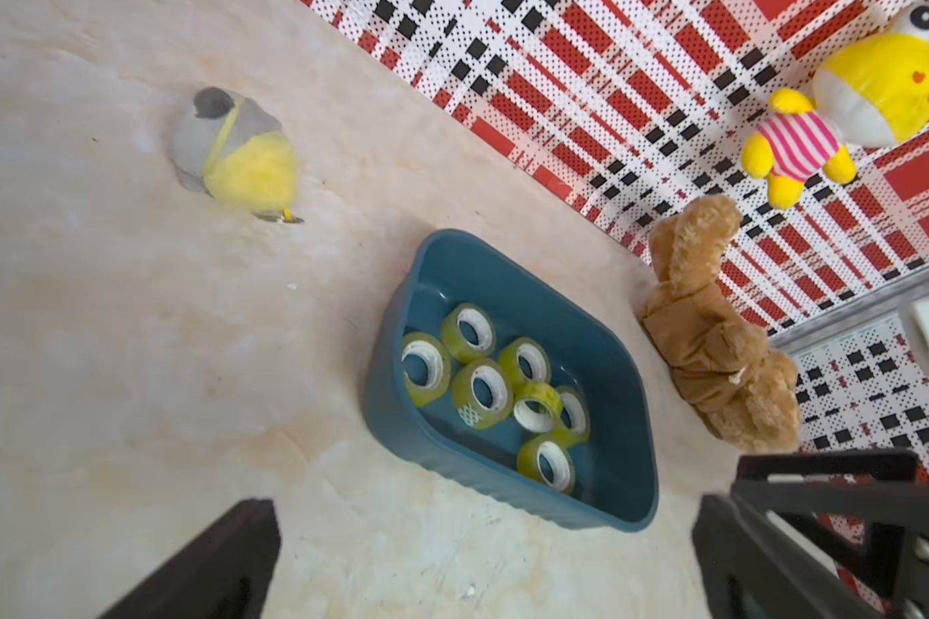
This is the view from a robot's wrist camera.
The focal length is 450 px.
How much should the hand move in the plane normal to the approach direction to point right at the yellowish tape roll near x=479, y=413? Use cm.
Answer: 0.3cm left and 16.4cm down.
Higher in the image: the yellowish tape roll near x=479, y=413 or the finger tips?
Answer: The yellowish tape roll near x=479, y=413.
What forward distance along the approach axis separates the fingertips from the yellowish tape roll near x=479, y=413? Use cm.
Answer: 19.9cm.
